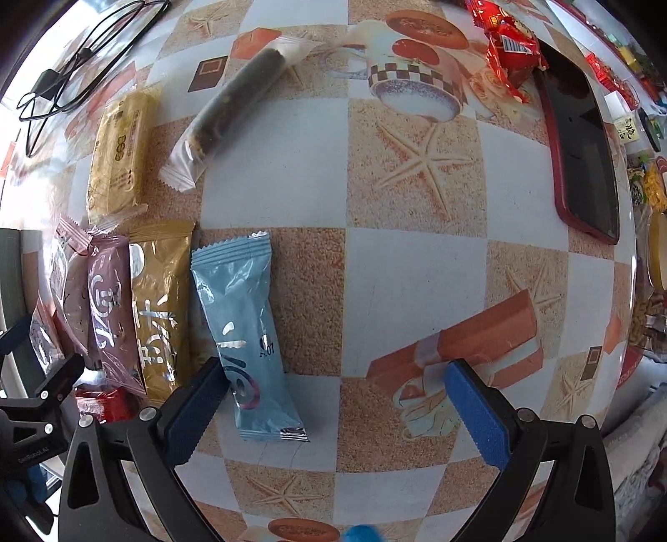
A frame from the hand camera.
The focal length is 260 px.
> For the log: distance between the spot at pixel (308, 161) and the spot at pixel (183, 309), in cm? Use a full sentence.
From the spot at pixel (308, 161) to the spot at pixel (183, 309) it is 8.2 cm.
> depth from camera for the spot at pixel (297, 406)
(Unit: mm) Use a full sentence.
Along the camera's viewing axis, the spot at pixel (297, 406) is 109 mm out.
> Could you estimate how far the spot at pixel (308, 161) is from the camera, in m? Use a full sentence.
The z-distance from the camera to the spot at pixel (308, 161) is 0.097 m.
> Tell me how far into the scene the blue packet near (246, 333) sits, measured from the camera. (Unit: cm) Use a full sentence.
The depth of the blue packet near (246, 333) is 9.3 cm.
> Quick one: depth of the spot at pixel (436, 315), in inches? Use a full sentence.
In camera coordinates, the spot at pixel (436, 315) has a depth of 4.1 in.
